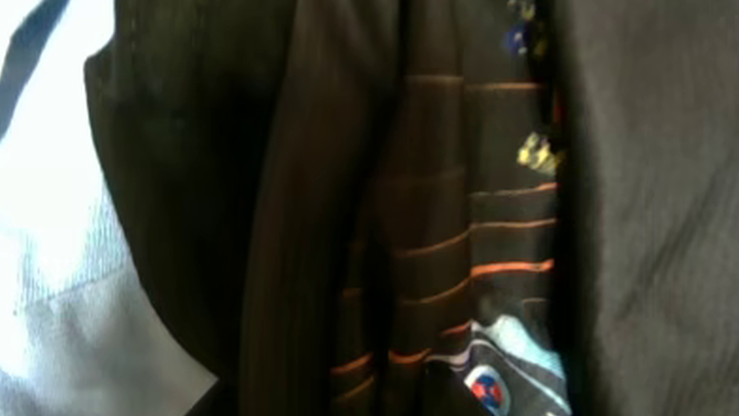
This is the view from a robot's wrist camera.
The point at (x=108, y=46) lies at roughly 82 mm from the camera.
Relative to the camera, the point at (x=704, y=204) sits at a depth of 84 mm.
By my estimate, the point at (x=213, y=328) is 89 mm from the camera.
The picture puts the point at (x=621, y=358) at a depth of 82 mm.
